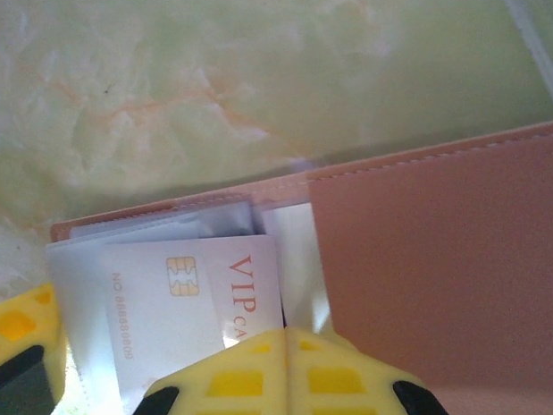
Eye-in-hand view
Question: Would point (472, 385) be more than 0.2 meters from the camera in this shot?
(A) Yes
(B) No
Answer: B

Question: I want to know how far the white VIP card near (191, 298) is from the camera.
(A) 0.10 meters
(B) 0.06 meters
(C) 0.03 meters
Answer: A

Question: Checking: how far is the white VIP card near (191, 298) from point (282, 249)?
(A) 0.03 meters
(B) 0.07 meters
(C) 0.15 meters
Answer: A

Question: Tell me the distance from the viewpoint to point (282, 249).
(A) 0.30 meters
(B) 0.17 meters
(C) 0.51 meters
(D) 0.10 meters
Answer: D

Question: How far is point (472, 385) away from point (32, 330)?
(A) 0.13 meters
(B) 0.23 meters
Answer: A

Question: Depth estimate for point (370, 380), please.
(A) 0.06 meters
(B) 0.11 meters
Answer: A

